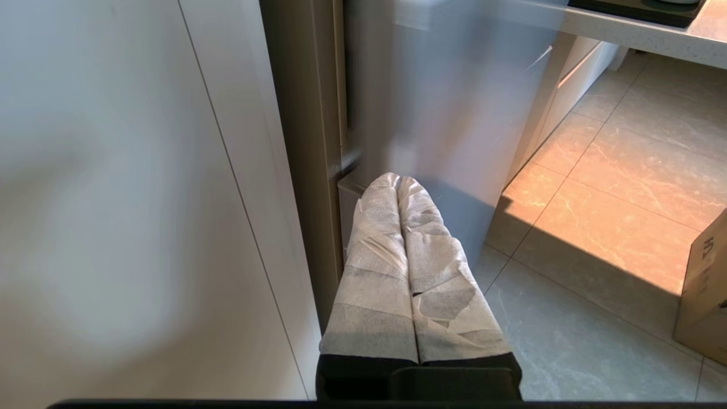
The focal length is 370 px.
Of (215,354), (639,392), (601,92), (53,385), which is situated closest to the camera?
(53,385)

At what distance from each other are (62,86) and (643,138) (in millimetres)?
2231

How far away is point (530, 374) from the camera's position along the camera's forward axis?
1036 mm

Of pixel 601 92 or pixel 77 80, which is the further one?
pixel 601 92

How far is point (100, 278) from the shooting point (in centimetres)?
29.3

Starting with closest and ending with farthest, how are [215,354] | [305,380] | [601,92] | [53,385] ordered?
[53,385], [215,354], [305,380], [601,92]

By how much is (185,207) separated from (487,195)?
734mm

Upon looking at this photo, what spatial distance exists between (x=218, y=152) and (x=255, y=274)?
17.5 centimetres

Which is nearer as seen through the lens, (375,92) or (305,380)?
(375,92)

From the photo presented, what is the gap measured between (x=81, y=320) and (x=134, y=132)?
0.562ft

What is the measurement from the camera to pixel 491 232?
1388 mm

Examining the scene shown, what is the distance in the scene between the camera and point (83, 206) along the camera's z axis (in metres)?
0.25

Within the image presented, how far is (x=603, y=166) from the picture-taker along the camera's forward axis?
1651 mm

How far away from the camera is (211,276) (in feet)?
1.23

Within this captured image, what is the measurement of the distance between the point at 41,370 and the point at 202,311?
13.1 centimetres

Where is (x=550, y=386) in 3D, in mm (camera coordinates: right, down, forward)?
(523, 500, 1017)

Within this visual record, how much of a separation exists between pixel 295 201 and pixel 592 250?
1268 millimetres

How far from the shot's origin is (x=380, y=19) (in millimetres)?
320

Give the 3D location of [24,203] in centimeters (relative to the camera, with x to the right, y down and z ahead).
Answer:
(-21.2, -0.3, 23.1)

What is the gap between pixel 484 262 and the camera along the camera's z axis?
1294 millimetres

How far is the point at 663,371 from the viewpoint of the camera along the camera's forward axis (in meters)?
1.05

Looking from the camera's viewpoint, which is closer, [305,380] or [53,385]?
[53,385]

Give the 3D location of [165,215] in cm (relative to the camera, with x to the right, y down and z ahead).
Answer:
(-16.1, 0.7, 30.1)
